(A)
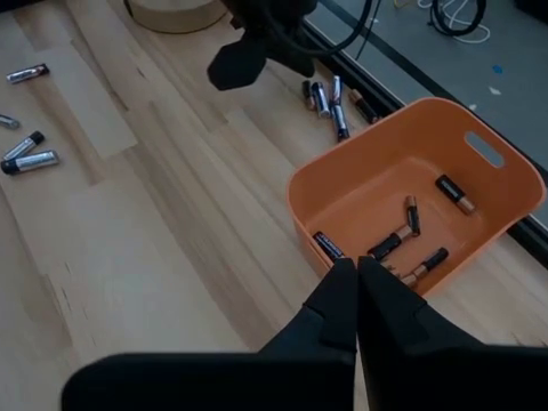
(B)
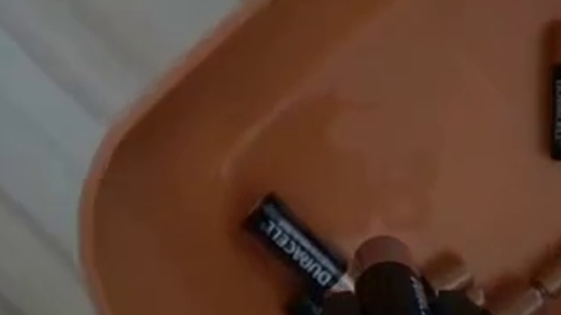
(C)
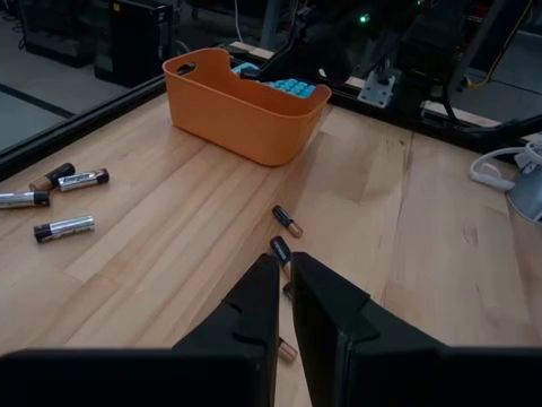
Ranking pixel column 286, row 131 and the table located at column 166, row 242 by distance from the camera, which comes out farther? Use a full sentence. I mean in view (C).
Between pixel column 286, row 131 and the table located at column 166, row 242, the object deeper in the scene is pixel column 286, row 131.
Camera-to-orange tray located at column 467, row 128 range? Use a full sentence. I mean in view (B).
Judging by eye, the orange tray located at column 467, row 128 is 0.179 meters from the camera.
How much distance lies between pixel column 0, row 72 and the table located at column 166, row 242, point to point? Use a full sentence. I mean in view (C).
The Euclidean distance from pixel column 0, row 72 to the table located at column 166, row 242 measures 2.681 meters.
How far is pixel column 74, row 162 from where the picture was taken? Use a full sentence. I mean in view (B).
Looking through the camera, pixel column 74, row 162 is about 0.180 meters away.
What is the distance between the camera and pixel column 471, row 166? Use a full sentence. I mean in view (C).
Looking through the camera, pixel column 471, row 166 is about 0.579 meters away.
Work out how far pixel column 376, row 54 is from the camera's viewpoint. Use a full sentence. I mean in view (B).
The distance between the camera and pixel column 376, row 54 comes out to 0.176 meters.
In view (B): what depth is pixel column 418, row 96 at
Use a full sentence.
Relative to the camera, pixel column 418, row 96 sits at a depth of 0.178 meters.
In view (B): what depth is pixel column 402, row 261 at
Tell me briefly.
The scene depth at pixel column 402, row 261 is 0.114 meters.
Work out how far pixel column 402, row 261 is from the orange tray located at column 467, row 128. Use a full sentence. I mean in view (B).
The real-world distance between pixel column 402, row 261 and the orange tray located at column 467, row 128 is approximately 0.079 meters.
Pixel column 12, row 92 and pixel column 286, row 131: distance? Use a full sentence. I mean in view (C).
Between pixel column 12, row 92 and pixel column 286, row 131, the distance is 2.365 meters.
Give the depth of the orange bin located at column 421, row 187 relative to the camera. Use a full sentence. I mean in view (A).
The picture puts the orange bin located at column 421, row 187 at a depth of 0.386 meters.
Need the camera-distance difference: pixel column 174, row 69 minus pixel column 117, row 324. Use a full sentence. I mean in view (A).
The additional distance from the camera to pixel column 174, row 69, beyond pixel column 117, row 324, is 0.157 meters.
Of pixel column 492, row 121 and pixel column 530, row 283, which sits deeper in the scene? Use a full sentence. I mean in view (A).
Between pixel column 492, row 121 and pixel column 530, row 283, the greater distance from the camera belongs to pixel column 492, row 121.
